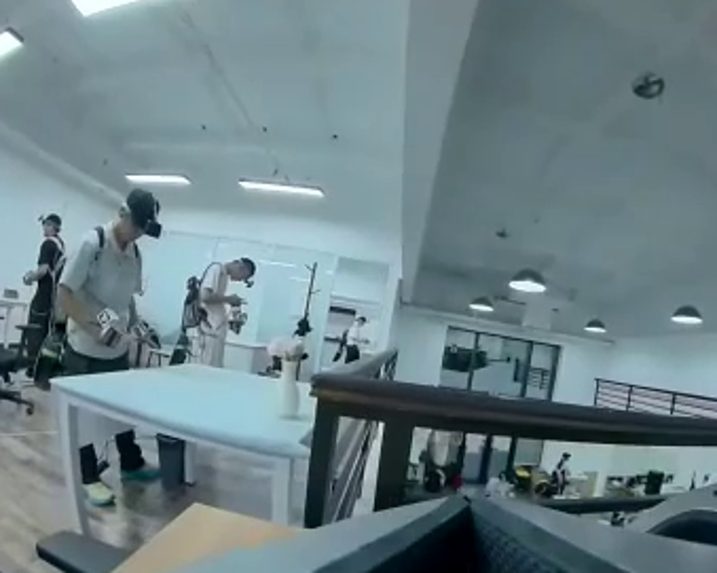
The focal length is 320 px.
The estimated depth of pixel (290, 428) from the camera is 1.03 metres.
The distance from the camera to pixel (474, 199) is 4.16 metres.
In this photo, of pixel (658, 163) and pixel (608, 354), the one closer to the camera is pixel (658, 163).
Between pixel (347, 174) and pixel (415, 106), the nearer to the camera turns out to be pixel (415, 106).
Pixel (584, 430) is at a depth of 0.52 metres.
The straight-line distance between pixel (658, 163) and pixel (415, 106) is 2.82 metres.
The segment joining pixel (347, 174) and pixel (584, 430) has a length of 4.66 metres.
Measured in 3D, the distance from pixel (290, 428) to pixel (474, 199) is 3.96 metres.
